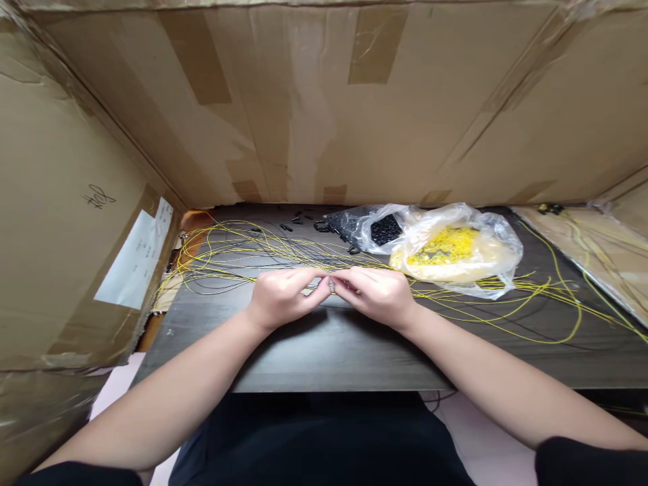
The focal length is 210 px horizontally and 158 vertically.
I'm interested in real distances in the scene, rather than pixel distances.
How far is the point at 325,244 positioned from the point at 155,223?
1.127 ft

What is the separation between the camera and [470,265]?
0.40 metres

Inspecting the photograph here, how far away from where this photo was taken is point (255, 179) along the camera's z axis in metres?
0.48

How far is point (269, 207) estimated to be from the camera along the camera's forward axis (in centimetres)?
55.6

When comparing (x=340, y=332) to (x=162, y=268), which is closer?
(x=340, y=332)

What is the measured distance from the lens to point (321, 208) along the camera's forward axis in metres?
0.56

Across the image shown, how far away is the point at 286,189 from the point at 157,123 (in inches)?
10.92

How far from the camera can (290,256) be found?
43.2cm

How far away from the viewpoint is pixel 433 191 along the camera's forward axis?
1.736ft

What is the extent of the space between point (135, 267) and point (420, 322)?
436 millimetres

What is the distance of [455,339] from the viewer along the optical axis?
0.27 metres

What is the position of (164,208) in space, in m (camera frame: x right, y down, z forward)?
(-0.345, -0.098, 0.431)

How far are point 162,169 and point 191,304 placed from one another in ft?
1.21

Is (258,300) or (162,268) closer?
(258,300)

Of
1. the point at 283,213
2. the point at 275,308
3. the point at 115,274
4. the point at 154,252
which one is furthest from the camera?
the point at 283,213

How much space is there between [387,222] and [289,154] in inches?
11.40

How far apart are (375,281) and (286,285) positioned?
0.347 ft

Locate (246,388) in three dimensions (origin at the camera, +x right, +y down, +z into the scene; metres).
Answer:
(-0.101, 0.249, 0.268)

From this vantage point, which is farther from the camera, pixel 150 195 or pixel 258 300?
pixel 150 195

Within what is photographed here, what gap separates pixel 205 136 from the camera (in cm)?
37.1

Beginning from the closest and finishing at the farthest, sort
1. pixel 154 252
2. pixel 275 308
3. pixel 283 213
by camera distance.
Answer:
1. pixel 275 308
2. pixel 154 252
3. pixel 283 213

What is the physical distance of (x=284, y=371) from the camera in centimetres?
28.3

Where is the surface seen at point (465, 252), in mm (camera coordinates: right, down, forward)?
(287, 24, 461)
